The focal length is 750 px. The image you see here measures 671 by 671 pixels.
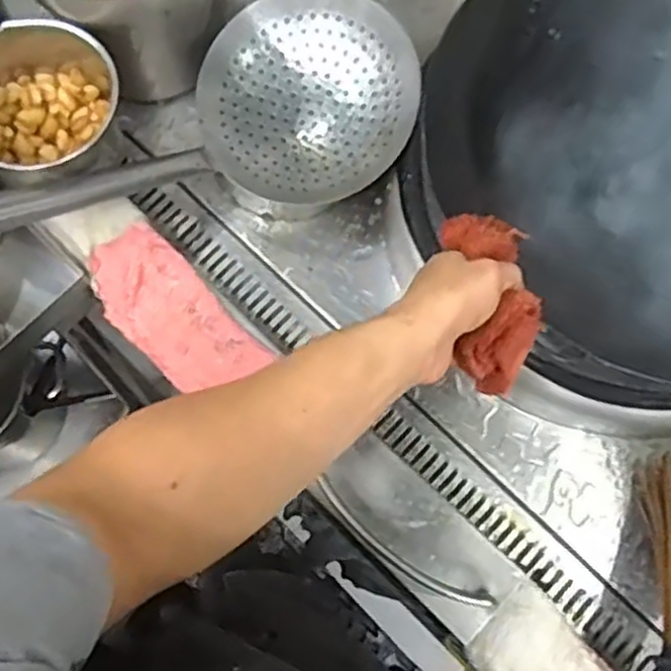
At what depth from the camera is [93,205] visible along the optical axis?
29.50 inches

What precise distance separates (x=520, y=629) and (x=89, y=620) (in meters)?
0.451

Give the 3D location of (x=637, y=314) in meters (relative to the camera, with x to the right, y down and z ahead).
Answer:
(0.229, -0.015, 0.603)

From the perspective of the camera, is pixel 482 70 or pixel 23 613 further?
pixel 482 70

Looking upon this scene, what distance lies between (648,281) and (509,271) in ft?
0.495

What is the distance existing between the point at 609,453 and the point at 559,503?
7.5 centimetres

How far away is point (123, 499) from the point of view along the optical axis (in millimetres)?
371

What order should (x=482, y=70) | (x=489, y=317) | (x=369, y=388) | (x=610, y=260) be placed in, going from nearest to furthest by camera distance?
(x=369, y=388), (x=489, y=317), (x=610, y=260), (x=482, y=70)

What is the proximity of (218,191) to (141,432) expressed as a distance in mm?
504

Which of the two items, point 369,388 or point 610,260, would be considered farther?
point 610,260

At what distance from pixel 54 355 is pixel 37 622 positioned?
2.984 ft

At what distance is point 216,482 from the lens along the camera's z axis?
1.314ft

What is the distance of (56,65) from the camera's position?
0.765 meters

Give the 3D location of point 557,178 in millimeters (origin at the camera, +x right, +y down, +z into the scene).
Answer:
(182, -130, 650)

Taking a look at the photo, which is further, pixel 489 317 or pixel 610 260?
pixel 610 260

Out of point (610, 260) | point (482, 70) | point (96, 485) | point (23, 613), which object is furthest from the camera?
point (482, 70)

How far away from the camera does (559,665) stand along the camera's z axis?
0.640 meters

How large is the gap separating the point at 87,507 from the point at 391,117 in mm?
579

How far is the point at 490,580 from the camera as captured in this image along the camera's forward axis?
0.668m

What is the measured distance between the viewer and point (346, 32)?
0.825 m

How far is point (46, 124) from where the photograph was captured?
2.482 ft

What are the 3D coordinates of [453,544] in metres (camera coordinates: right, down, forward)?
(0.103, 0.187, 0.676)

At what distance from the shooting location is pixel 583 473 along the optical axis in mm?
793
